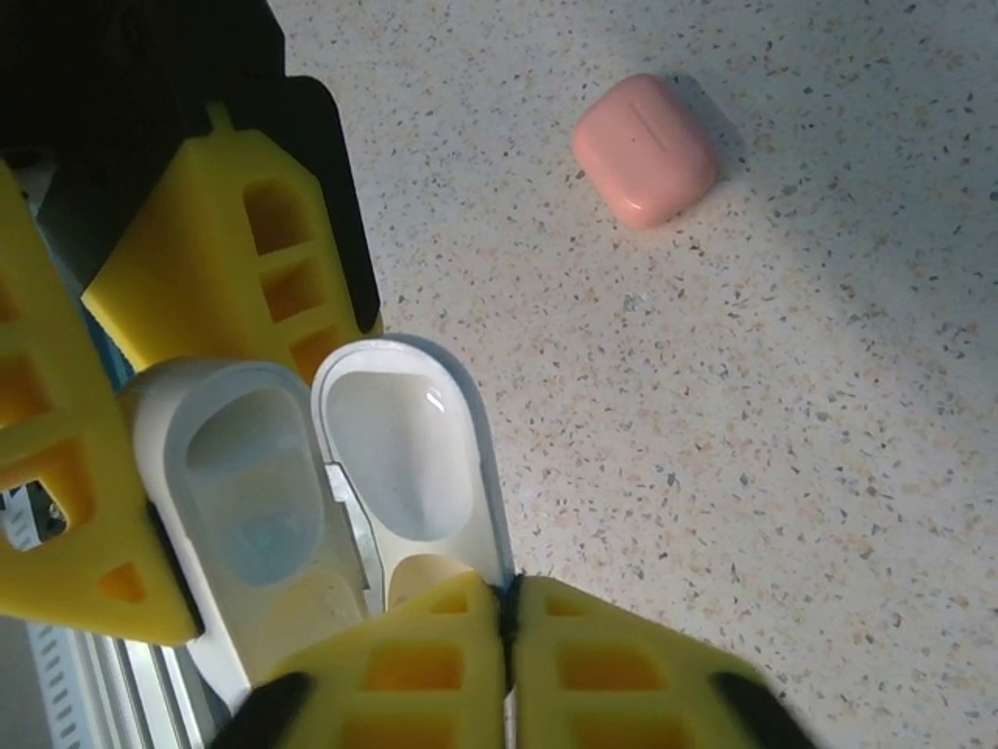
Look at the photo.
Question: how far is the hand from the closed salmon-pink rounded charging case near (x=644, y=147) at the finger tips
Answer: About 19.6 cm.

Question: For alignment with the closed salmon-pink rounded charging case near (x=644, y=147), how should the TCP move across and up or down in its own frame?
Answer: 5.3 cm right, 4.9 cm up.

